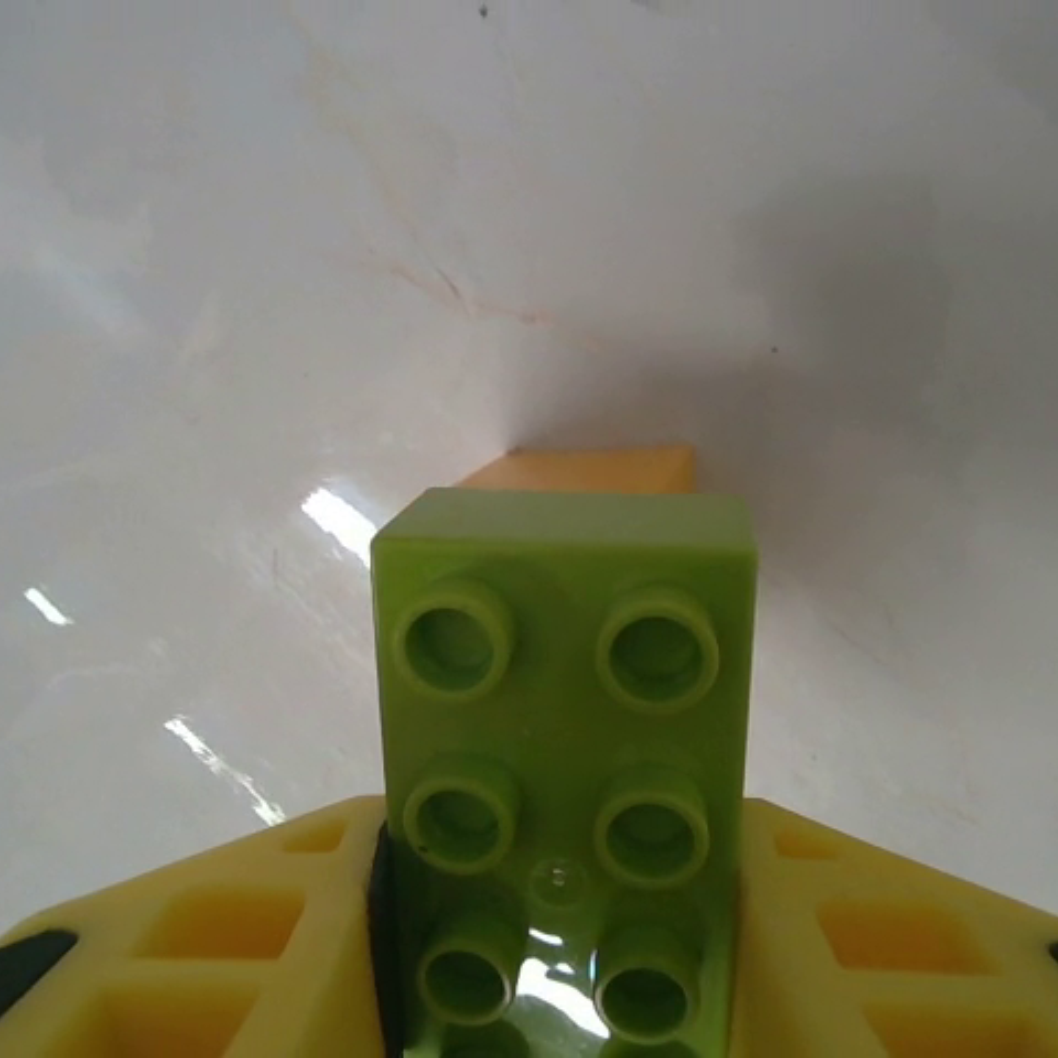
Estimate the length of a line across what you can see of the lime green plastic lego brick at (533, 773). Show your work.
Physical span: about 3.1 cm
Edge pixels: (386, 773), (741, 773)
Apparent span = 741 - 386 = 355 px
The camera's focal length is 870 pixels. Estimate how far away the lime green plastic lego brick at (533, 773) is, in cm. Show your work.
Depth = focal length * physical span / apparent span = 870 * 3.1 / 355 = 7.6 cm
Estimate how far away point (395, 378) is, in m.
0.148
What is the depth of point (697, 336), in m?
0.132
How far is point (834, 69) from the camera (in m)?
0.116
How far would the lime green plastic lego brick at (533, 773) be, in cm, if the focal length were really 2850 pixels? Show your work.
Depth = focal length * physical span / apparent span = 2850 * 3.1 / 355 = 24.9 cm
